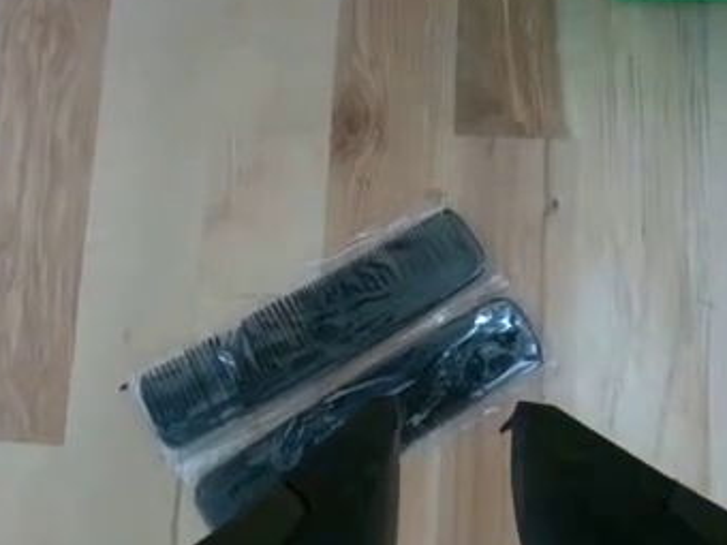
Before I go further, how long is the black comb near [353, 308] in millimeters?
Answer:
128 mm.
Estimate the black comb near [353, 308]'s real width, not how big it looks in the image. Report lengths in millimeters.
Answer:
The black comb near [353, 308]: about 29 mm.
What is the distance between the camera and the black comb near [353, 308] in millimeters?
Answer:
Somewhere near 239 mm.
